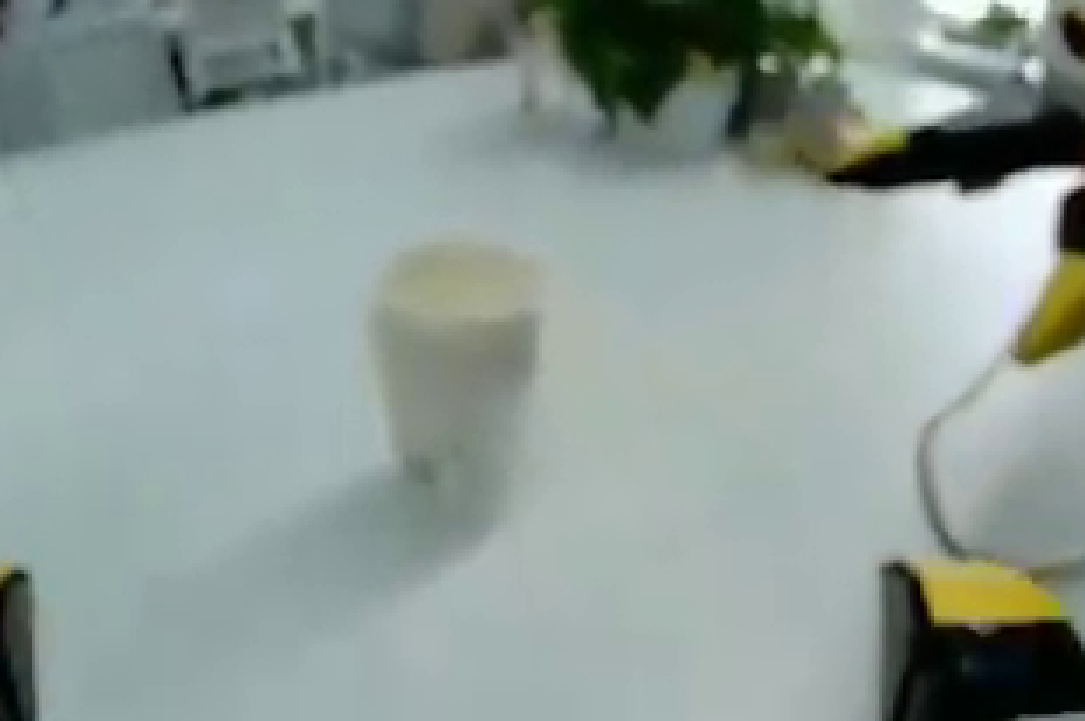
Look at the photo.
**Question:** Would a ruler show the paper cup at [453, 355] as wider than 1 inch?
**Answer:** yes

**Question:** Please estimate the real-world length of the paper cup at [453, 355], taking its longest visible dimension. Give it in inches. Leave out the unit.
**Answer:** 4.0

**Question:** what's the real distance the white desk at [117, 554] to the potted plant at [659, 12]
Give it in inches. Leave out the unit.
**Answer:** 29.1

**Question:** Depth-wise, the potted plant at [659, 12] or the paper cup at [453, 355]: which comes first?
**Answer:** paper cup

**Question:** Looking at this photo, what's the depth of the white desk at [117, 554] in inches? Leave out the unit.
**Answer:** 11.7

